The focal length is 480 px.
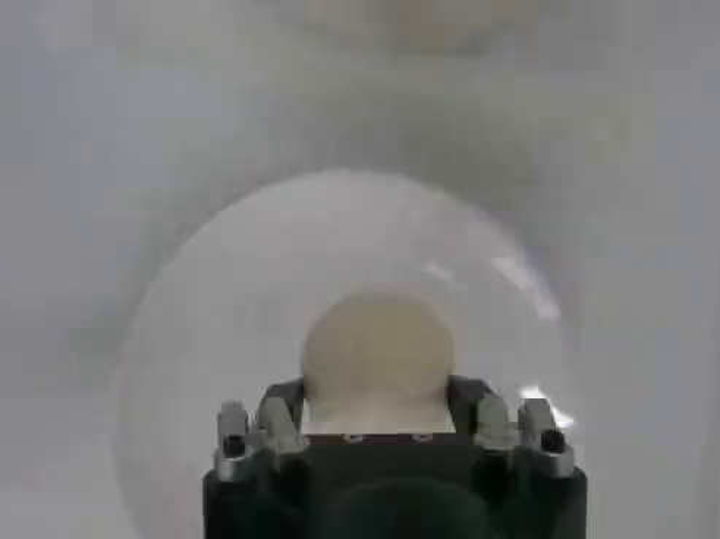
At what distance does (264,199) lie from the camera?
30.3cm

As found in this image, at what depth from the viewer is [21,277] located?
29.7 centimetres

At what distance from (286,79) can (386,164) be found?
9.1cm

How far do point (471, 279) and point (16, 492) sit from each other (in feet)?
1.073

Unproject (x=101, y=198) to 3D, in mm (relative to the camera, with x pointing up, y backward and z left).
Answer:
(46, -308, 168)

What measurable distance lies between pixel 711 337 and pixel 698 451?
9.4 cm

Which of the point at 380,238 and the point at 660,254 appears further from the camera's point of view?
the point at 660,254

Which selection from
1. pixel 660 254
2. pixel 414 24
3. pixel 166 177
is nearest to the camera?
pixel 166 177

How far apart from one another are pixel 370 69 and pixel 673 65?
0.257 m

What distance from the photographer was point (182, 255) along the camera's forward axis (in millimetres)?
293

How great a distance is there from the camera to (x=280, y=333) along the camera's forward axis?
1.056ft

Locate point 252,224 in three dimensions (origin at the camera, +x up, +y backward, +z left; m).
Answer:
(0.028, -0.305, 0.068)

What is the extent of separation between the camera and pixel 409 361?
0.189m

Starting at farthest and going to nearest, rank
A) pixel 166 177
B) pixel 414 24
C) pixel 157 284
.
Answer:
pixel 414 24
pixel 166 177
pixel 157 284

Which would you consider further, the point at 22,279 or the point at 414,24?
the point at 414,24

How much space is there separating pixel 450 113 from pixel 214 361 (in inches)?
9.58

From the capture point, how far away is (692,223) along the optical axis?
1.291 ft

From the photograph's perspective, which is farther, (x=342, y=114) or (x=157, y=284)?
(x=342, y=114)

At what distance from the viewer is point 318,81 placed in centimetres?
33.8

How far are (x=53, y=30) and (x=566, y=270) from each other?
39.6 cm

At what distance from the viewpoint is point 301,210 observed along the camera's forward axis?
0.312m

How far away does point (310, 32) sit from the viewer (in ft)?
1.110

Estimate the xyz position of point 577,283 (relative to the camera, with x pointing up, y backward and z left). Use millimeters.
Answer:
(-11, -371, -168)
